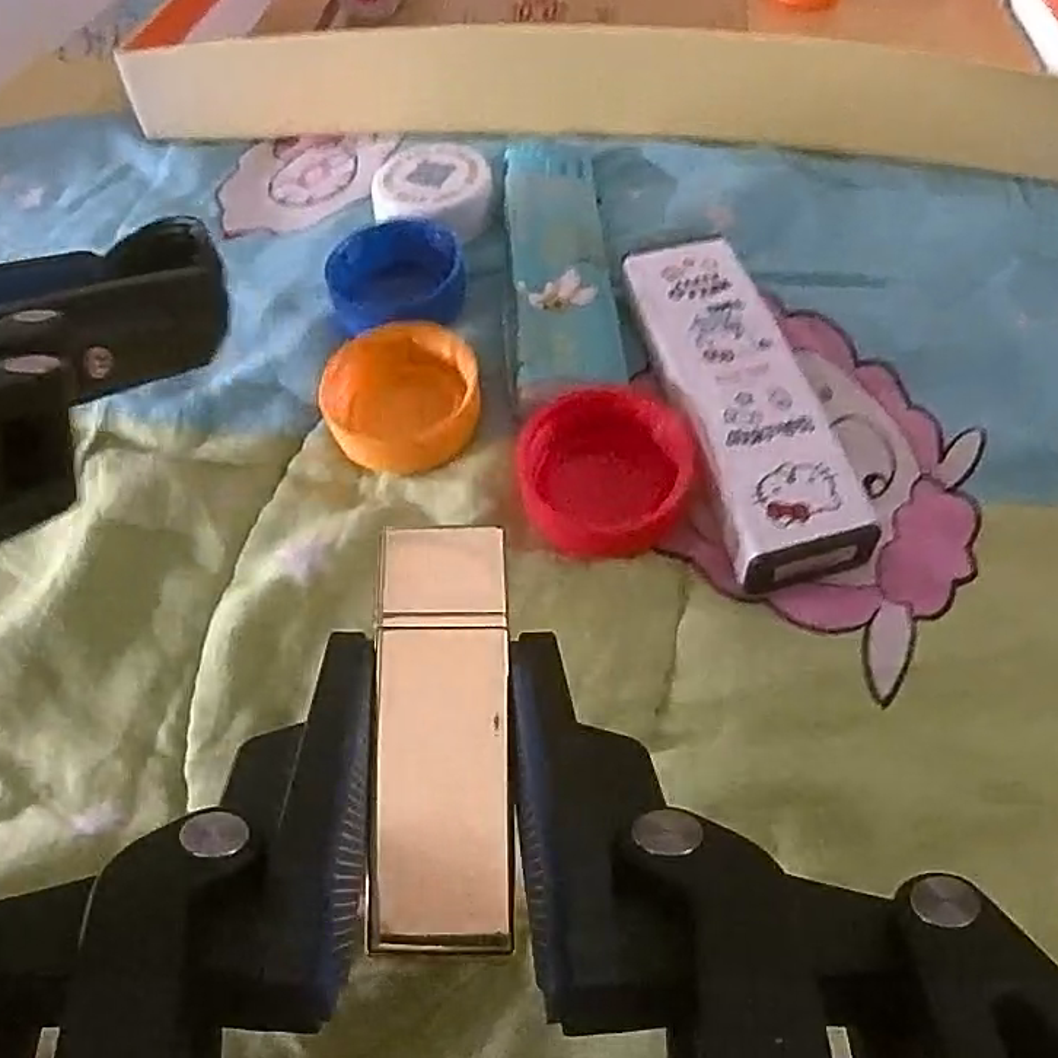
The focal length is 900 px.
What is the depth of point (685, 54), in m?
0.207
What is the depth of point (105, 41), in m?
0.333
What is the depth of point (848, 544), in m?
0.140
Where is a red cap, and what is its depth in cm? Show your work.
Pixel: (606, 464)
Edges: (516, 472), (697, 472)
Apparent span = 697 - 516 = 181 px
Real span: about 3.2 cm
Depth = focal length * real span / apparent span = 900 * 3.2 / 181 = 15.9 cm
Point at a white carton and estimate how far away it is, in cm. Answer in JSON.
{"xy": [793, 504], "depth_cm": 14.3}
